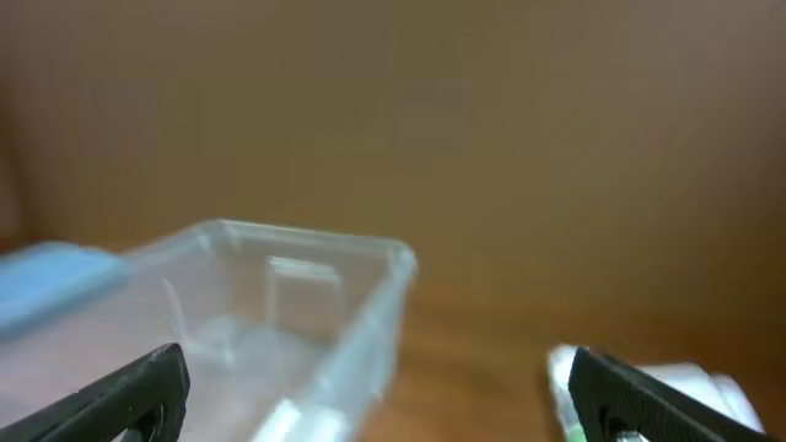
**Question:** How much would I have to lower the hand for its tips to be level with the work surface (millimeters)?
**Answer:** 231 mm.

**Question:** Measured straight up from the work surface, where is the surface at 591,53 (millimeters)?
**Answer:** 347 mm.

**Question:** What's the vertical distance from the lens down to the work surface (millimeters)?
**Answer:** 292 mm.

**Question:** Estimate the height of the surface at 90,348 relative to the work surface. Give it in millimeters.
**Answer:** 0 mm.

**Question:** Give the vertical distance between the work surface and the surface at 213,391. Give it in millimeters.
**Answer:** 0 mm.

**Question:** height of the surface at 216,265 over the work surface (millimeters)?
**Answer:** 86 mm.

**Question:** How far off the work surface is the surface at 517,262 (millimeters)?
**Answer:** 62 mm.

